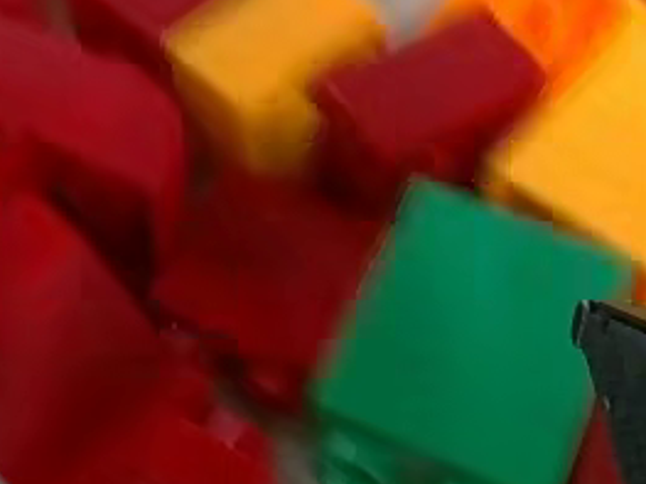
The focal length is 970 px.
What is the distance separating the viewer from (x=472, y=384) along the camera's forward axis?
0.418 ft

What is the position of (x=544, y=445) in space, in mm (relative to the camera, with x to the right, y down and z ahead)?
(27, 25, 124)

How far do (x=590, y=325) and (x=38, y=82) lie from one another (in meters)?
0.090

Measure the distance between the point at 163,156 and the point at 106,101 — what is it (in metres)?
0.013

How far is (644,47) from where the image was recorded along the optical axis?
161 millimetres

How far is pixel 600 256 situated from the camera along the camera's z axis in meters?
0.137

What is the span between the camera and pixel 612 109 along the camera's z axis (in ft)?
0.512

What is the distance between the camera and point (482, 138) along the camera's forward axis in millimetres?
158

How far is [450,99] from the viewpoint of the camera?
15.5 cm

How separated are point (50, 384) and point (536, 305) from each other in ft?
0.217

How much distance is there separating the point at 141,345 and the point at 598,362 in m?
0.065

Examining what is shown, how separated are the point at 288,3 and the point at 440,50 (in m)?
0.026

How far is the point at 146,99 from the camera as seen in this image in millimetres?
150

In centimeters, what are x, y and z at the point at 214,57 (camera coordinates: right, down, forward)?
(-1.8, -3.0, 15.6)

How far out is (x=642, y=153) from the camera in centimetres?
15.2

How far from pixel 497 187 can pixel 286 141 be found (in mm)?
34

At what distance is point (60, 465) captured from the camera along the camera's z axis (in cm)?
12.9

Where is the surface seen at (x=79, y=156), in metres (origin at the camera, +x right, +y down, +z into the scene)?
(-0.036, -0.013, 0.141)
